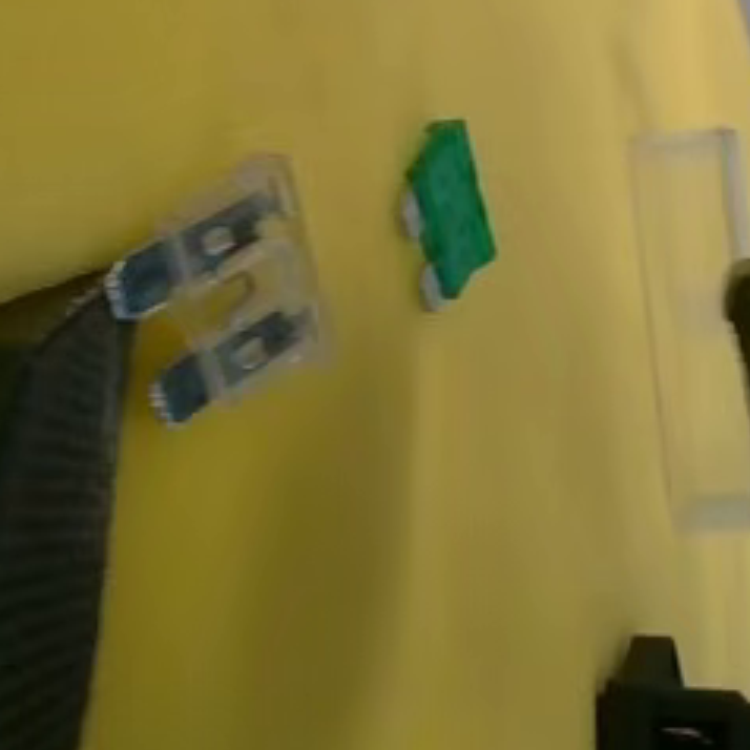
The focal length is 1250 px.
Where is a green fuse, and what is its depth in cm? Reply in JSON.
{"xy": [449, 225], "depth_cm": 14.6}
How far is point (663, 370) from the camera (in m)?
0.283
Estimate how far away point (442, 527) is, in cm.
13.8
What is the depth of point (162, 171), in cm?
9.5
